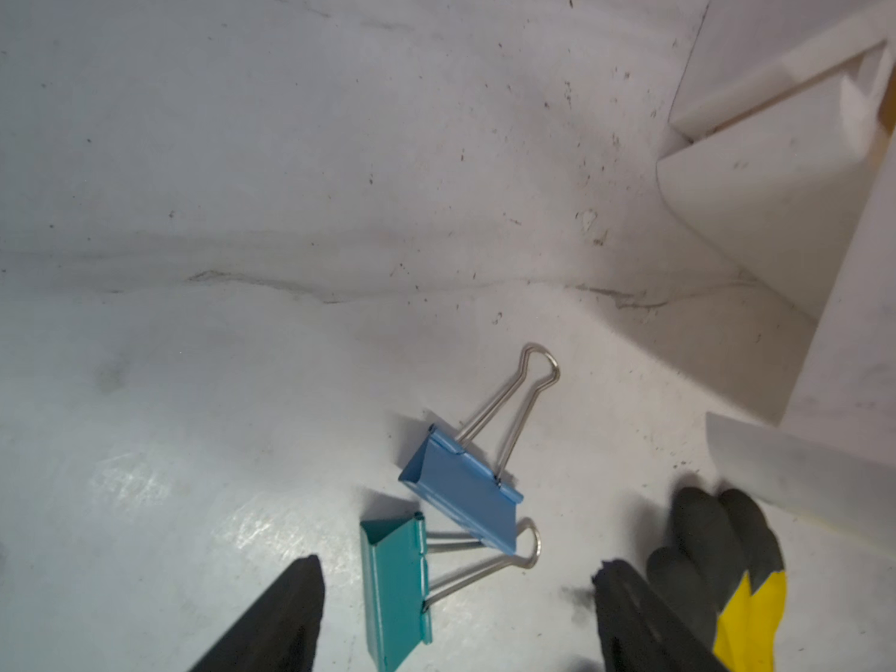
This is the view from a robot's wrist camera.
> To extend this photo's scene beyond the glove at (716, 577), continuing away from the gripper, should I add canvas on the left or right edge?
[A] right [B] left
A
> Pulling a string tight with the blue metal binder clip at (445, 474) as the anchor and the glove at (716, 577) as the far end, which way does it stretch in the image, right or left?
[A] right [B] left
A
